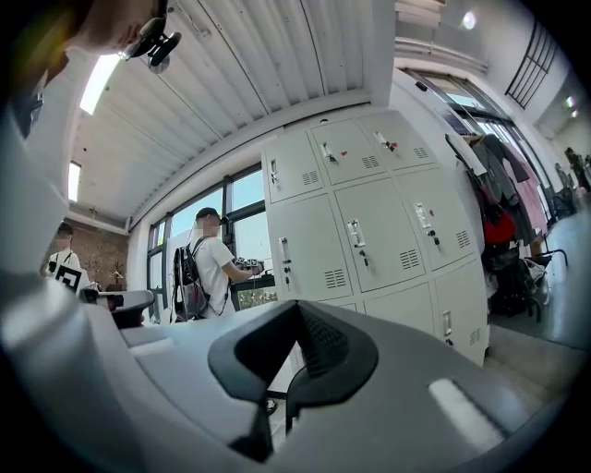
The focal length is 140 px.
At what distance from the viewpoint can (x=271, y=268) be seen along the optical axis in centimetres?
135.2

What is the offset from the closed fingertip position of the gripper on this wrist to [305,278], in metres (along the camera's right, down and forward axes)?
(0.032, 0.124, 0.402)

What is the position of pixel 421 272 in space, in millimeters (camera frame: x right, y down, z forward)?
(448, 151, 400)

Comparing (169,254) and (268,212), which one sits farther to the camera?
(169,254)

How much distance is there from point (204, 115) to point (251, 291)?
2.087 metres

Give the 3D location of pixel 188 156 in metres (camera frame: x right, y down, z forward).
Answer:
(-1.621, -1.108, 1.595)

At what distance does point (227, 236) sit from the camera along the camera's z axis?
1517 mm

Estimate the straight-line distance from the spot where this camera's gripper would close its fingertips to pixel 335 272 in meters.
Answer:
0.417

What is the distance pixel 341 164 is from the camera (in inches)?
23.19

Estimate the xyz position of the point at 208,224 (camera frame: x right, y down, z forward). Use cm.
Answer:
(-65.4, -5.4, 90.5)

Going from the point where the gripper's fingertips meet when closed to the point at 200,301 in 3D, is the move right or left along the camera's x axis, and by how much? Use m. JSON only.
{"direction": "left", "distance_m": 0.605}

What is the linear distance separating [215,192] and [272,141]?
1.650 metres

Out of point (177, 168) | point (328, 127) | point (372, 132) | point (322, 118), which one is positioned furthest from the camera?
point (177, 168)

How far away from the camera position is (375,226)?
488 millimetres

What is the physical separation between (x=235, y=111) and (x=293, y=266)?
1860 millimetres

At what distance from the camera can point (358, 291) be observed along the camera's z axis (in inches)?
17.64

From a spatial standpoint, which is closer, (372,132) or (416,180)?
(416,180)

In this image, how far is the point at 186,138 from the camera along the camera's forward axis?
1322 millimetres

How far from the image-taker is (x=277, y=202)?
623 mm

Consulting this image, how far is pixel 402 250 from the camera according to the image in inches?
17.34

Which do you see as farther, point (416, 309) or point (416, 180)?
point (416, 180)

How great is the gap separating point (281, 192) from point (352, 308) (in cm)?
56.1

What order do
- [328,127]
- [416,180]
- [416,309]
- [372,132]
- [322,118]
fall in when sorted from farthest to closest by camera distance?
1. [322,118]
2. [328,127]
3. [372,132]
4. [416,180]
5. [416,309]

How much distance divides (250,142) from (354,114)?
4.128ft

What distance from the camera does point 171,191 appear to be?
1.829 m

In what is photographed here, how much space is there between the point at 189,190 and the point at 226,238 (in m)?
1.236

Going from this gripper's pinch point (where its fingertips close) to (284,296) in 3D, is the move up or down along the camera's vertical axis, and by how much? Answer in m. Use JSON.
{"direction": "down", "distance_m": 0.197}
